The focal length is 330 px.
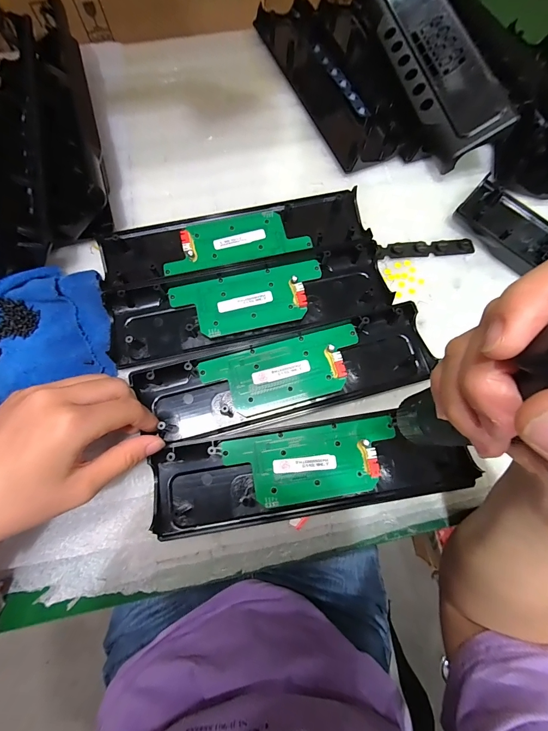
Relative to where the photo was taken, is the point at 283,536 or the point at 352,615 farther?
the point at 352,615

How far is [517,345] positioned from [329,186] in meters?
0.30

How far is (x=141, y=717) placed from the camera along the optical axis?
29.4 cm

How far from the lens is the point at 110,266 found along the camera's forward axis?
303 millimetres

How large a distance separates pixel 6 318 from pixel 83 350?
7.8 centimetres

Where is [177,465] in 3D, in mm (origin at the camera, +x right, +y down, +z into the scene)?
(-77, 80, 260)

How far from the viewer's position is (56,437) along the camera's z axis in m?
0.18

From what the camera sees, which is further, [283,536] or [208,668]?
[208,668]

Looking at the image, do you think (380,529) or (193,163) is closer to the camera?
(380,529)

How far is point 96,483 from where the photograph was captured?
0.21 m

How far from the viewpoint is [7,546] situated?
23.8 cm

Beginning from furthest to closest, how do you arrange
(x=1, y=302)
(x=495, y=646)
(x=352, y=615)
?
(x=352, y=615) > (x=1, y=302) > (x=495, y=646)

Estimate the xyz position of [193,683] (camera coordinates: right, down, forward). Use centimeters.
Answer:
(-7.2, 28.5, 29.3)

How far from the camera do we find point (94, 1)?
662 millimetres

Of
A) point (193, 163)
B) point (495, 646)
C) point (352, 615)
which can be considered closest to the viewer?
point (495, 646)

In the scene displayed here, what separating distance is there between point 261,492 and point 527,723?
0.663 feet

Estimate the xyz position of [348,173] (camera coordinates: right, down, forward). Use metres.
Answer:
(0.078, -0.200, 0.339)

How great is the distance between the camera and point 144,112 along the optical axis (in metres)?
0.36

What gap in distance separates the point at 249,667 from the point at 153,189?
46.6cm

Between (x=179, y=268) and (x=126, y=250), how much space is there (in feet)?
0.19

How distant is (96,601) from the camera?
0.793 feet

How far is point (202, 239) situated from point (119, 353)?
0.13 metres

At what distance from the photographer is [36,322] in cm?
28.7
